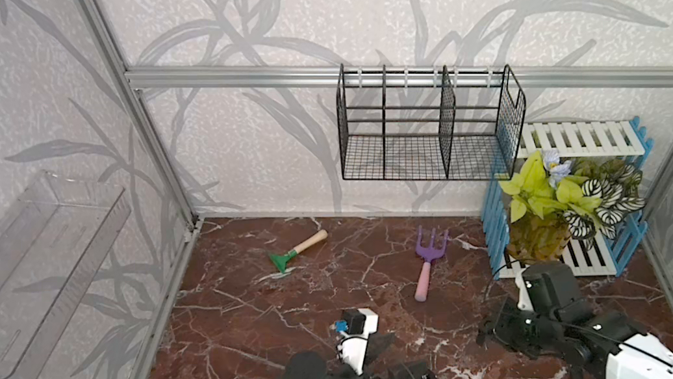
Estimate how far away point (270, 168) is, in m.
1.164
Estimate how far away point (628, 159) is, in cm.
105.2
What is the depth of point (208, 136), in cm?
108.9
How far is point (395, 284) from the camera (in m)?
1.098
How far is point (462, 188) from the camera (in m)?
1.218
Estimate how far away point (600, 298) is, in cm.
107.1
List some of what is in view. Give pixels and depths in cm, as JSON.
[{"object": "glass vase with plants", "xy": [552, 198], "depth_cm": 93.9}, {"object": "purple pink garden fork", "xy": [427, 253], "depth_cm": 115.5}, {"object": "blue white slatted crate shelf", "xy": [590, 139], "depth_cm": 99.0}, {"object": "green rake wooden handle", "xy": [283, 260], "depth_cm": 114.3}]
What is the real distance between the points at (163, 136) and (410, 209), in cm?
61.0
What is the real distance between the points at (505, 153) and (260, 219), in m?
0.654
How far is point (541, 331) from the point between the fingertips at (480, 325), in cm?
16.8
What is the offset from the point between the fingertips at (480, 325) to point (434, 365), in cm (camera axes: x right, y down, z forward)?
-7.0, 10.1, 13.3
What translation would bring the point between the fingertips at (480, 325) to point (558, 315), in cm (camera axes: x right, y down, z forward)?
6.6, -4.3, -20.6
